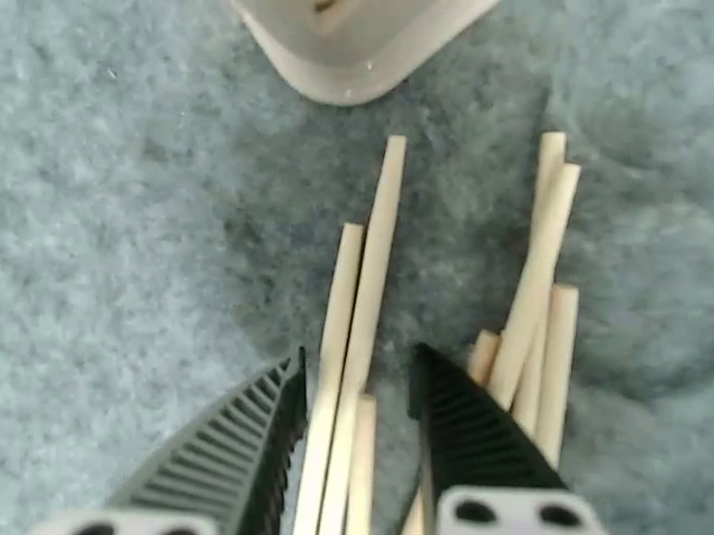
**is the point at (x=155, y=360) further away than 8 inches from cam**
no

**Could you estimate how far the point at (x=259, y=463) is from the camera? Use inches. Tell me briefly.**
The distance from the camera to the point at (x=259, y=463) is 3.4 inches.

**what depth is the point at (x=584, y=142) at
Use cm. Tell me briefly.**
The point at (x=584, y=142) appears at a camera distance of 11.4 centimeters.

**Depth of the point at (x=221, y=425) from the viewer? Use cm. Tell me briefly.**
The point at (x=221, y=425) sits 9.4 centimeters from the camera.

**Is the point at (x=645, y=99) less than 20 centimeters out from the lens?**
yes

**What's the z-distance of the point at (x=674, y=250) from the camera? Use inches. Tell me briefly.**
The estimated depth of the point at (x=674, y=250) from the camera is 4.5 inches.

